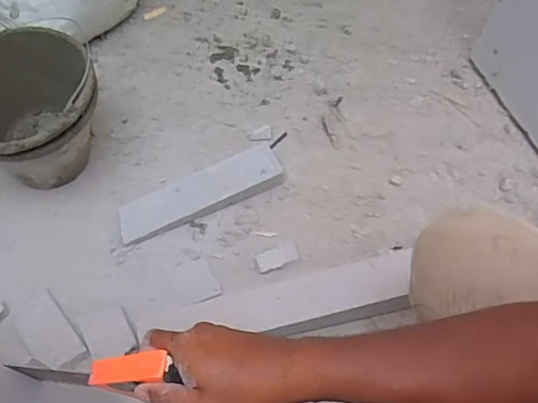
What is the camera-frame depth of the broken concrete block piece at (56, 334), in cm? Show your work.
Edge pixels: (33, 296), (76, 367)
Actual size across the line of sight ≈ 13.5 cm
Apparent size = √((76 - 33)² + (367 - 296)²) = 83 px
Focal length ≈ 520 px
Depth = focal length · actual size / apparent size = 520 · 13.5 / 83 = 84.6 cm
